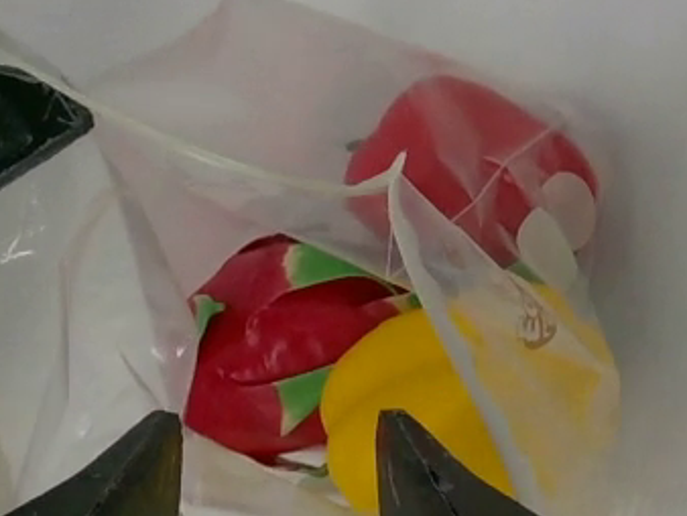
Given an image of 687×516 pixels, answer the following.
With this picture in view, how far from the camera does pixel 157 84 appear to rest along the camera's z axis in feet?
1.567

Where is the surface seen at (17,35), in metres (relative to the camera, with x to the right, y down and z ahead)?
(-0.231, -0.157, 0.561)

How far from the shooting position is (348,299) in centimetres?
27.9

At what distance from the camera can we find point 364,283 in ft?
0.923

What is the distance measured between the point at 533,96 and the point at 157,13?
0.825 ft

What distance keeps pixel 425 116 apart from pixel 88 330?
10.45 inches

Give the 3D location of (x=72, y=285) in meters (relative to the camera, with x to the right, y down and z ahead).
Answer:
(-0.164, 0.017, 0.472)

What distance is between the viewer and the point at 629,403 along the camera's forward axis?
1.034 ft

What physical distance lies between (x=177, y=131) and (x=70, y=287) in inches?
4.55

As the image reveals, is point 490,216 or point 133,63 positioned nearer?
point 490,216

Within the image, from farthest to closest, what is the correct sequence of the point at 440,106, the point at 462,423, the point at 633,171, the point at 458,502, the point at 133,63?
the point at 133,63, the point at 633,171, the point at 440,106, the point at 462,423, the point at 458,502

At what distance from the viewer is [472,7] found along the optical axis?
38.8 cm

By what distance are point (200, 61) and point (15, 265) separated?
7.15 inches

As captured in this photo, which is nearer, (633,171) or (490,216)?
(490,216)

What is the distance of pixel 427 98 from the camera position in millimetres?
289

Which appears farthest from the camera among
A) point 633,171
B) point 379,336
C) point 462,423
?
point 633,171

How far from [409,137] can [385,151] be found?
1.0 cm

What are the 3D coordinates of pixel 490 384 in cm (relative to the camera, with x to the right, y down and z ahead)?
(4.1, 3.5, 22.1)

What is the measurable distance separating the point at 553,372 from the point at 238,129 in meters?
0.252

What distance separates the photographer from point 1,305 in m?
0.509

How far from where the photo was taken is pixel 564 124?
1.161 feet

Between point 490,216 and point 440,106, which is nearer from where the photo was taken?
point 490,216

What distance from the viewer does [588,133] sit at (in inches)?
13.71
